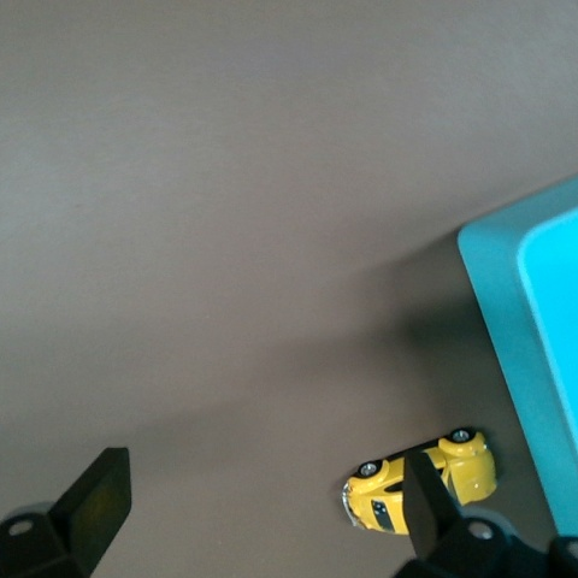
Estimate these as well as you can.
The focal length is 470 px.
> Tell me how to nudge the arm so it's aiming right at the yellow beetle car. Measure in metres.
right by 0.121 metres and down by 0.072 metres
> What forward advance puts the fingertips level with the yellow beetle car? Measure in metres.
0.141 metres
